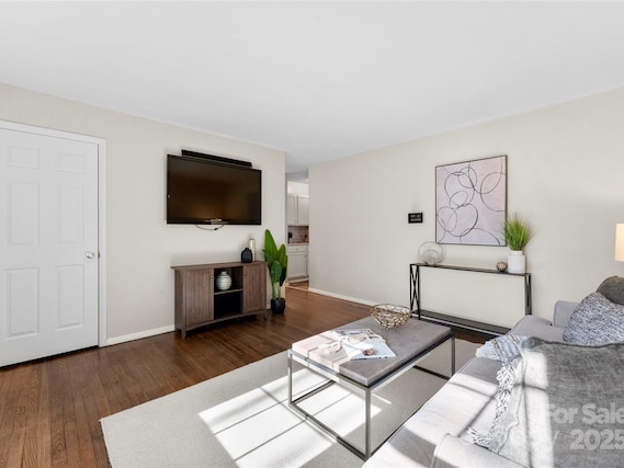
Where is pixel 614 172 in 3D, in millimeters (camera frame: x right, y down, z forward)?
(2689, -546, 2688)

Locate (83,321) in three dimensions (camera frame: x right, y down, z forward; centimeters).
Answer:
(-221, 85, 275)

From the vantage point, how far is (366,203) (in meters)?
4.58

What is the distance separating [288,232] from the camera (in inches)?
281

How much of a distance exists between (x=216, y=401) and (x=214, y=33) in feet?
7.92

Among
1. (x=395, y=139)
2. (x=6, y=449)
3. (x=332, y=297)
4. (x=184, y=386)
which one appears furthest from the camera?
(x=332, y=297)

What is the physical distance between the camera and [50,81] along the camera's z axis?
7.74 feet

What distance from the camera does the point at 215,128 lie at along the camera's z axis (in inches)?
138

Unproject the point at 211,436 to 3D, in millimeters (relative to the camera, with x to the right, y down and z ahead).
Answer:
(-568, 1138, 1616)

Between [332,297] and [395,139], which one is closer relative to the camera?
[395,139]

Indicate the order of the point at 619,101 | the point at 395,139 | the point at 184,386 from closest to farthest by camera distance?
the point at 184,386
the point at 619,101
the point at 395,139

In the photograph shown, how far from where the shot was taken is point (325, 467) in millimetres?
1427

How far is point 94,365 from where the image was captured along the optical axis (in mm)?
2446

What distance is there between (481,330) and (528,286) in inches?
26.6

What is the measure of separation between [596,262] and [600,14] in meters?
2.07

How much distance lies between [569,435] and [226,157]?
12.7ft

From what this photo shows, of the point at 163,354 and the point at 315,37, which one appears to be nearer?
the point at 315,37

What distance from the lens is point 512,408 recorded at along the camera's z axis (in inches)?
30.4

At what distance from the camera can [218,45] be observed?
1960 mm

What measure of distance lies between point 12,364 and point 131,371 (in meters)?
1.06

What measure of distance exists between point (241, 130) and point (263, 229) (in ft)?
4.55

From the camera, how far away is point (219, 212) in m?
3.66
